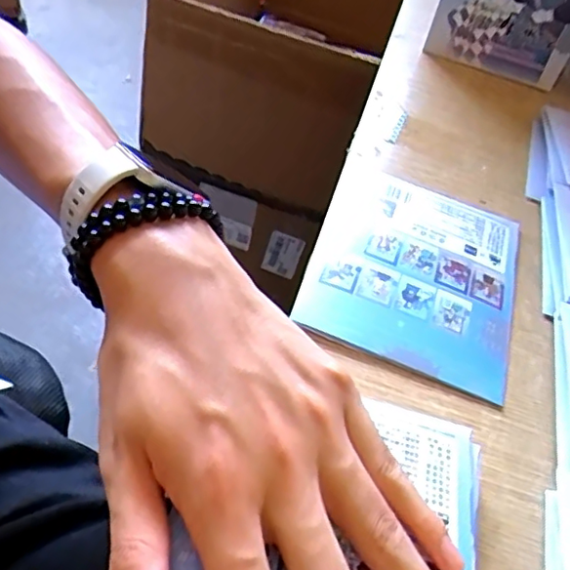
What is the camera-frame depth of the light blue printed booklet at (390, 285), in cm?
32.9
